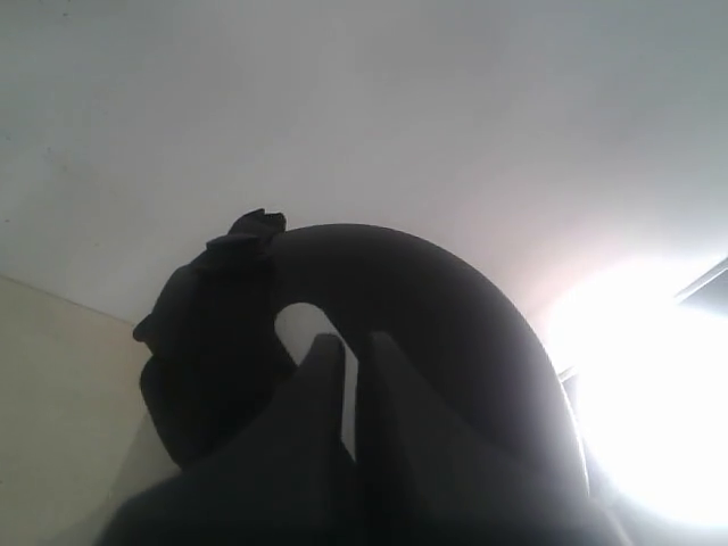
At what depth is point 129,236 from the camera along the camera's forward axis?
70.2 centimetres

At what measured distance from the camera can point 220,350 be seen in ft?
0.666

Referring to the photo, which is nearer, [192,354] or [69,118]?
[192,354]

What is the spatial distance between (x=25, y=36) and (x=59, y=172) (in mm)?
149

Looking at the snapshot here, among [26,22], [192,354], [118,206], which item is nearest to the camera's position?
[192,354]

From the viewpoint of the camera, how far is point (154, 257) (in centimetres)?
73.7

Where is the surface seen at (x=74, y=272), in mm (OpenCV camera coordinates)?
(-364, 31, 715)

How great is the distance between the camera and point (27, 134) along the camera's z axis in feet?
1.747

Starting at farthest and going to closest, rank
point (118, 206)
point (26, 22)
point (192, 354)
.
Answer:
point (118, 206) > point (26, 22) > point (192, 354)

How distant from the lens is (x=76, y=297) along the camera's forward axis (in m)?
0.760

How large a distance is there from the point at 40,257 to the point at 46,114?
0.713ft

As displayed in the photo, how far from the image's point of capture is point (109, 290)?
29.84 inches

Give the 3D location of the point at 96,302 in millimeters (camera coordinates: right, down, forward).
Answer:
(-363, 74, 770)

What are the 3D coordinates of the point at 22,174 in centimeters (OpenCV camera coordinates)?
(-33.9, -7.3, 56.5)

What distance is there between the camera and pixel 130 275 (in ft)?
2.453

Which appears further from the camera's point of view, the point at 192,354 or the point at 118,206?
the point at 118,206

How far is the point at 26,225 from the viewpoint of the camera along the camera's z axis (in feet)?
2.043

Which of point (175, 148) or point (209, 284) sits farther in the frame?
point (175, 148)

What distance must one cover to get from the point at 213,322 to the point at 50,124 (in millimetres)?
427

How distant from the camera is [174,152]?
2.042 ft

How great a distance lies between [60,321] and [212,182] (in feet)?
0.964

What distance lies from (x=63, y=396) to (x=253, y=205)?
1.033 feet

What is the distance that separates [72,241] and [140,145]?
168 mm
